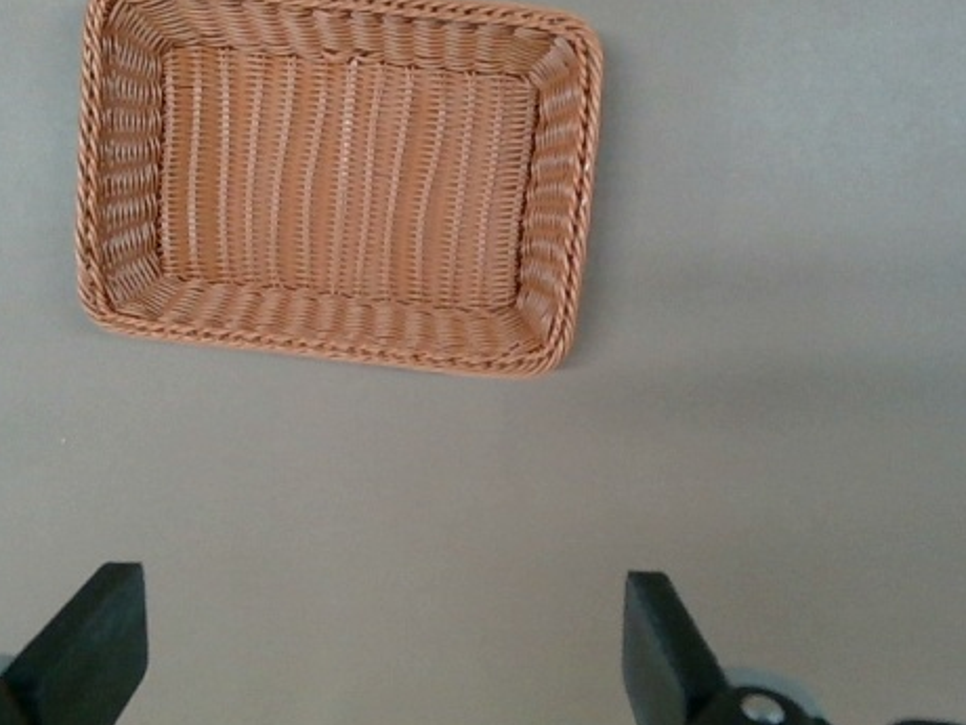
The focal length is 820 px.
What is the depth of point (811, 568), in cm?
64.2
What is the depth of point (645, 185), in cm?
60.3
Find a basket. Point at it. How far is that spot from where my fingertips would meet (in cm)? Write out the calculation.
Where the fingertips would meet: pixel (386, 615), depth ≈ 16.4 cm
Basket: pixel (330, 171), depth ≈ 60.2 cm
Ahead = object depth − fingertip depth = 60.2 − 16.4 = 43.8 cm
Right of the fingertips ≈ -6.8 cm
Down from the fingertips ≈ -16.3 cm
Total distance = √(ahead² + right² + down²) = √(43.8² + (-6.8)² + (-16.3)²) = 47.2 cm
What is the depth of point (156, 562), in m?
0.653
